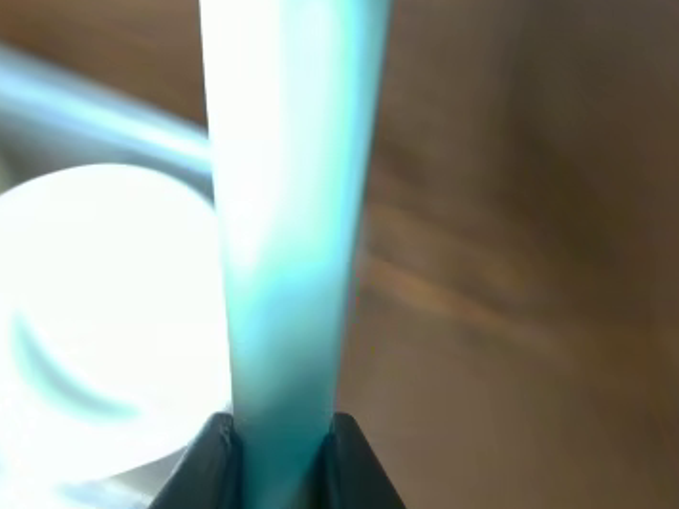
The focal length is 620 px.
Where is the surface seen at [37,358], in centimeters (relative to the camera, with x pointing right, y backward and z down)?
(-12.1, -23.7, 4.2)

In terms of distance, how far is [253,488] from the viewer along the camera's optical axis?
0.287 ft

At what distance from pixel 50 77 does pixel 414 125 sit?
0.630 feet

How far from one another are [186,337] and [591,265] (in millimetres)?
213

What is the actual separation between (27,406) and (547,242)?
258mm

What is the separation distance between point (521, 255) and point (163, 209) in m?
0.187

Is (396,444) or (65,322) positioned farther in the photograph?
(396,444)

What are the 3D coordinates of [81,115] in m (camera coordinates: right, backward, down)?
(-0.134, -0.307, -0.072)

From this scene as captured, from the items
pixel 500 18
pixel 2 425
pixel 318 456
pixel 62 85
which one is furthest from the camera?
pixel 500 18

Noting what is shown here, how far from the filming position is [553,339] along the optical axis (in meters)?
0.328

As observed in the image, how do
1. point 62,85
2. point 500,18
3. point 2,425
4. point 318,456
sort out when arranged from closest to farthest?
point 318,456 → point 2,425 → point 62,85 → point 500,18

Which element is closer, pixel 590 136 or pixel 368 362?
pixel 368 362

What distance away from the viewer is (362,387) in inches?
12.35

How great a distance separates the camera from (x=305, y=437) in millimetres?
87

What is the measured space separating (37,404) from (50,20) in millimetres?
201

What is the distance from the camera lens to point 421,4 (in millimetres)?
335

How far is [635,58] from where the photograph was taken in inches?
13.66

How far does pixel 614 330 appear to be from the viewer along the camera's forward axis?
332 mm

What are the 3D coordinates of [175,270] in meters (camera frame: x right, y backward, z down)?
(-0.065, -0.238, 0.006)

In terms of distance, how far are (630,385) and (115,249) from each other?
0.853ft

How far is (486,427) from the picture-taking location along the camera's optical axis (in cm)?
31.9

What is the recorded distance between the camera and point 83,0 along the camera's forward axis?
1.027ft

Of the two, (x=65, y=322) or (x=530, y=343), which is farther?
(x=530, y=343)
